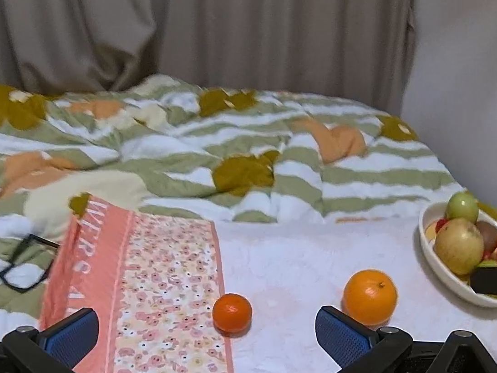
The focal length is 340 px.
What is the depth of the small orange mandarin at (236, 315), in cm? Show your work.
True span ≈ 3.8 cm
Edges: (212, 312), (252, 318)
Span in pixels = sqrt((252 - 212)^2 + (318 - 312)^2) = 40 px
Depth = focal length * true span / span in pixels = 340 * 3.8 / 40 = 32.3 cm
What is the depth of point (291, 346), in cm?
30.6
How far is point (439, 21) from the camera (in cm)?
88.2
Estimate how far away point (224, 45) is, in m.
1.26
